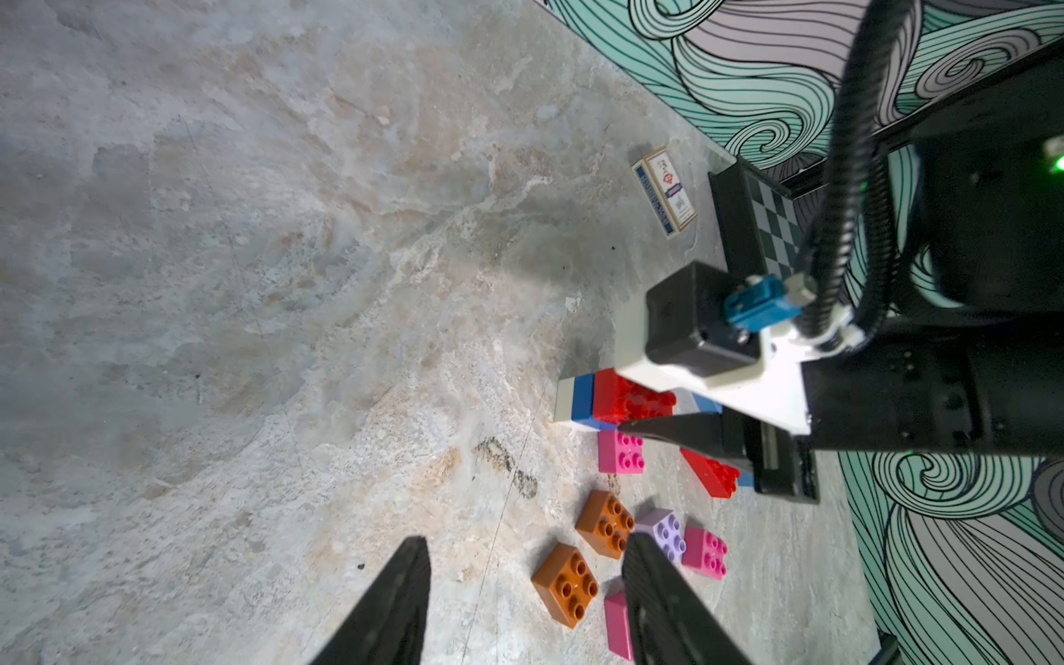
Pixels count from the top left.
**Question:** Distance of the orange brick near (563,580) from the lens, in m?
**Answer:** 0.239 meters.

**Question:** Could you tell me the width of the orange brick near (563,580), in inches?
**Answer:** About 1.5 inches.

